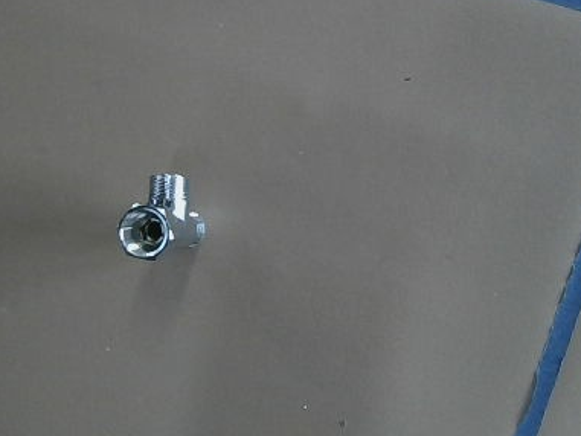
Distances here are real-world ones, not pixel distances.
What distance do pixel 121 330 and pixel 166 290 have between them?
1.31 inches

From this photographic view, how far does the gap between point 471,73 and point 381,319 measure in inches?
5.11

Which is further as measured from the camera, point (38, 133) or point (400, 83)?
point (38, 133)

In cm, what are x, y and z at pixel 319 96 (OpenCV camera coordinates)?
(1.5, -6.2, 35.8)

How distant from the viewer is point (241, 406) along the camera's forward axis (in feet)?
1.205

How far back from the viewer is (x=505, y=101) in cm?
34.0

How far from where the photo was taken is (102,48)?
0.379 meters

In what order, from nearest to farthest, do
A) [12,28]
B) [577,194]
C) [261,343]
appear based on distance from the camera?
[577,194]
[261,343]
[12,28]

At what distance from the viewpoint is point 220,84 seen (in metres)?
0.367

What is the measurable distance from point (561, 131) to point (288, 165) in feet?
0.443

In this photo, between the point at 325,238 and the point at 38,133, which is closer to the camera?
the point at 325,238

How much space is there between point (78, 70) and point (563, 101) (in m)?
0.251

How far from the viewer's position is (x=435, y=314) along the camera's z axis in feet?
1.142

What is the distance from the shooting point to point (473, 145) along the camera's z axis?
343mm

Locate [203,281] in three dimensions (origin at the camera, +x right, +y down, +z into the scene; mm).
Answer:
(-45, 33, 370)

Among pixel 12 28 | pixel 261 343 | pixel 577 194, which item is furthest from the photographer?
pixel 12 28

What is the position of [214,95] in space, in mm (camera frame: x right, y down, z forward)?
(-40, -64, 368)

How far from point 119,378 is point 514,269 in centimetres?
21.2

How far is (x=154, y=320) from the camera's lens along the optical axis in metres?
0.376

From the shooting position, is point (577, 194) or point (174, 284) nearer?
point (577, 194)

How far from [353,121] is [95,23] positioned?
14.9 centimetres

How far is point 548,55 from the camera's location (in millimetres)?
336

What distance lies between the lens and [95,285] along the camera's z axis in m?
0.382
